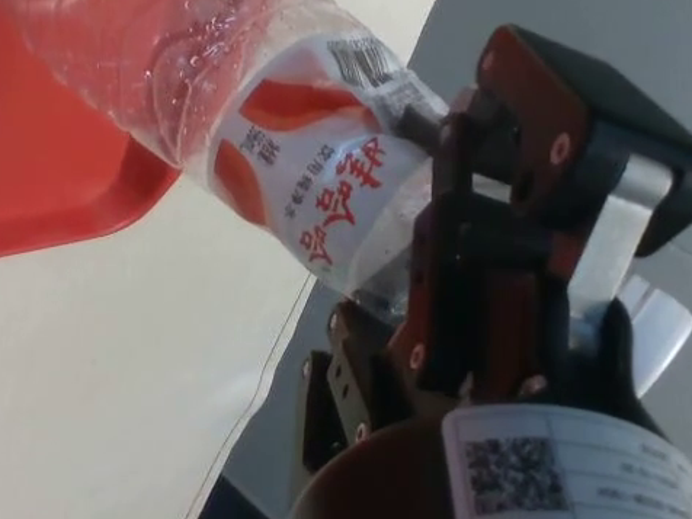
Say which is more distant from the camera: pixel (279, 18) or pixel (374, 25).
pixel (374, 25)
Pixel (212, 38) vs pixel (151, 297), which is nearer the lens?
pixel (212, 38)
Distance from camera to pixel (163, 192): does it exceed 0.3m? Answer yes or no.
yes
